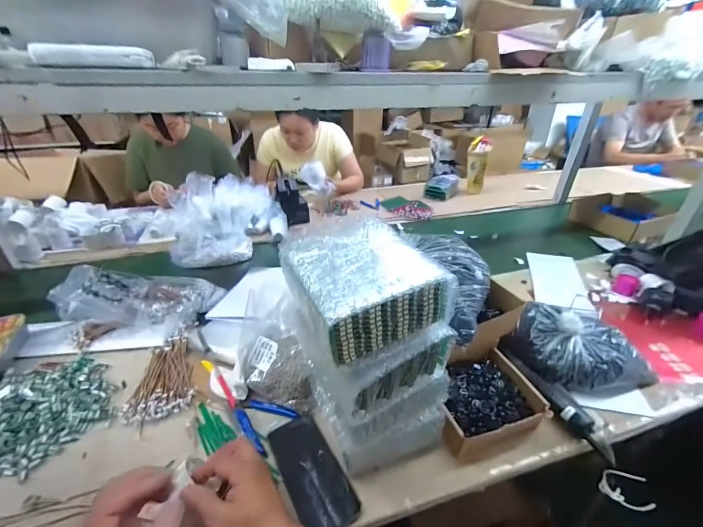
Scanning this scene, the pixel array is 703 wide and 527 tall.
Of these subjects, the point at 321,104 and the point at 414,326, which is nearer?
the point at 414,326

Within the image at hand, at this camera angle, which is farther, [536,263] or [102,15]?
[536,263]

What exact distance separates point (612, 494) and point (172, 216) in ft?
4.028

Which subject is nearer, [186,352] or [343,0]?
[343,0]

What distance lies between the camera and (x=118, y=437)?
0.501 metres

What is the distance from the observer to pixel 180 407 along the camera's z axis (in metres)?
0.531

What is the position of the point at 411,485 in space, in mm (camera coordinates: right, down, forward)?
(86, 316, 459)

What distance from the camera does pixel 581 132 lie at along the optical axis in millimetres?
1238

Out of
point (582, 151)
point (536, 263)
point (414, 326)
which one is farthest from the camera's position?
point (582, 151)

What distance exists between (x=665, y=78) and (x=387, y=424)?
3.068ft

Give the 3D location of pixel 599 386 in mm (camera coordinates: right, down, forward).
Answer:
(430, 214, 558)

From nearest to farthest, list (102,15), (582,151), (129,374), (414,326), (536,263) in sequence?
1. (414,326)
2. (102,15)
3. (129,374)
4. (536,263)
5. (582,151)

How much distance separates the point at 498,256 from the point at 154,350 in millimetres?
968

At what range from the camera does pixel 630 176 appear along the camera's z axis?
1.679 meters

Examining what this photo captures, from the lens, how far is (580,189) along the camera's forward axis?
5.186 ft

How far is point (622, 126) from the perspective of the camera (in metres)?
2.049

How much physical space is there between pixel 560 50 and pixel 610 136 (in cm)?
198.7

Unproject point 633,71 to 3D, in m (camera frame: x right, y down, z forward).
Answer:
(0.645, -0.440, 0.737)

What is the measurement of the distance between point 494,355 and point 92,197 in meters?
1.526

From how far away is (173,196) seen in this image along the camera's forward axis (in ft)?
3.435

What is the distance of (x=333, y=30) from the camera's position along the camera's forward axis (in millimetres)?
556

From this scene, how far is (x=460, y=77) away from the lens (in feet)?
1.976

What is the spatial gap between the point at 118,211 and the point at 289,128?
0.729m
